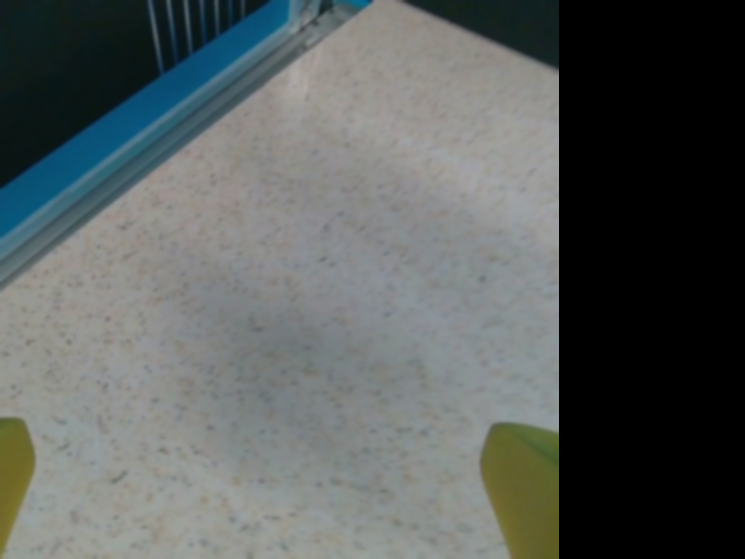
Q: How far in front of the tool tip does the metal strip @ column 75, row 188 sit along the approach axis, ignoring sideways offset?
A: 24.1 cm.
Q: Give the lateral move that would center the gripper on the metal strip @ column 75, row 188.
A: Left by 12.8 cm.
